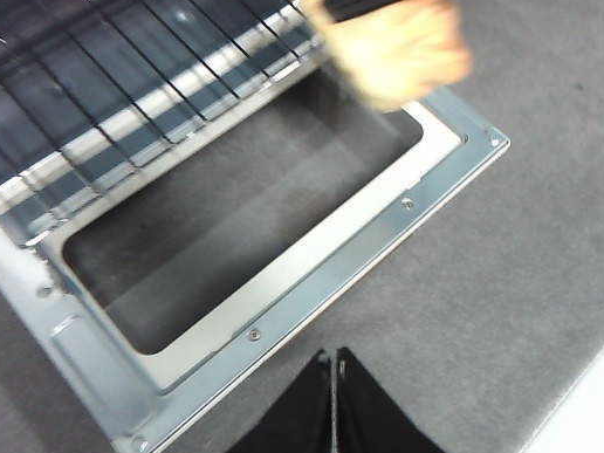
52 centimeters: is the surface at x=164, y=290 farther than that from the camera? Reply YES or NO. NO
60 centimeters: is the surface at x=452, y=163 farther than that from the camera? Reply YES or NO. NO
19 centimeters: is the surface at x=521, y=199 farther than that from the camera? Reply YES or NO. YES
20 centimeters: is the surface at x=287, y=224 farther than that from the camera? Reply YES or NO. YES
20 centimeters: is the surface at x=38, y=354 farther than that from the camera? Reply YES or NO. YES
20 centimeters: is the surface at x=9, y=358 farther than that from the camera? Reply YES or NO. YES
